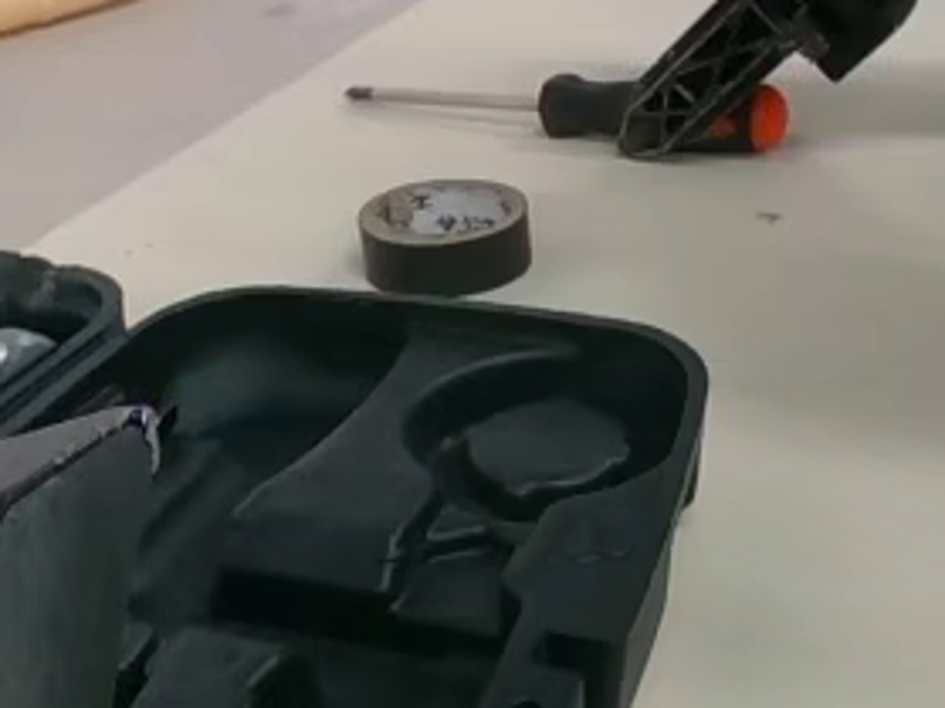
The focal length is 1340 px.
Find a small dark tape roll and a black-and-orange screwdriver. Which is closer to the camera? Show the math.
Small dark tape roll: at (445, 238), depth ≈ 37.2 cm
Black-and-orange screwdriver: at (580, 110), depth ≈ 46.0 cm
Comparison: 37.2 < 46.0
Answer: small dark tape roll
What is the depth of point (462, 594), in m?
0.235
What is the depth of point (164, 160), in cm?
49.3
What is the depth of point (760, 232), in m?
0.384
